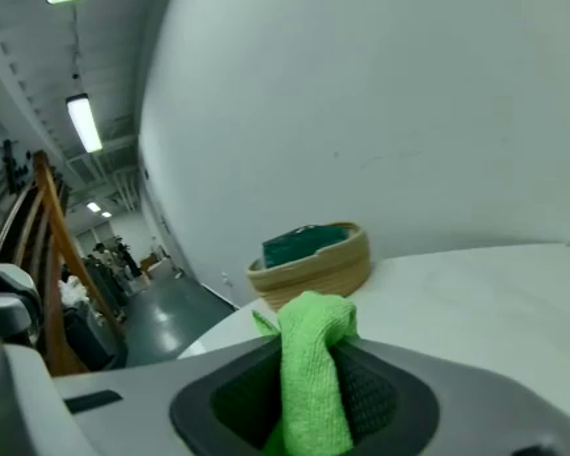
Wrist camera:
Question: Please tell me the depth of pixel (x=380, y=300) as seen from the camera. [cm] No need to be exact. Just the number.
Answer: 25

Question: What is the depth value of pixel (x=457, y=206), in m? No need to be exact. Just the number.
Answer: 0.28

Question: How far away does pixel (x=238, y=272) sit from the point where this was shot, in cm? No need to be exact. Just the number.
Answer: 122

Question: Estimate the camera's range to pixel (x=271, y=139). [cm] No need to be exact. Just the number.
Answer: 56

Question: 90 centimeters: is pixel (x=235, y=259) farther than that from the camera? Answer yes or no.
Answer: Yes.

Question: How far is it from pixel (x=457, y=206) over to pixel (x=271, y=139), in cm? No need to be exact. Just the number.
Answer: 50

